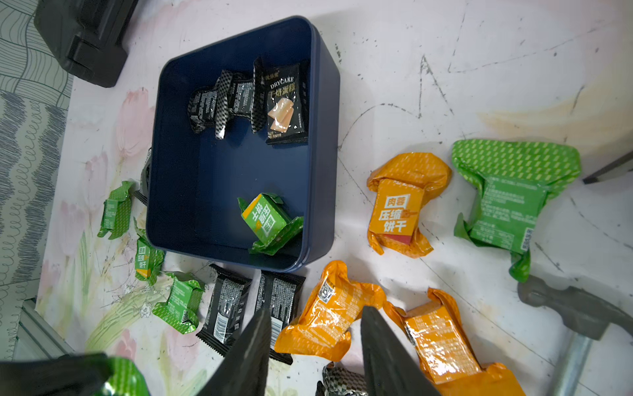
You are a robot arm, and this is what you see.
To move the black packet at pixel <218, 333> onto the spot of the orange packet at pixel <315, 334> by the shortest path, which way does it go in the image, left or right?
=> Right
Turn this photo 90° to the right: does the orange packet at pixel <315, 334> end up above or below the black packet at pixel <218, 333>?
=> Below
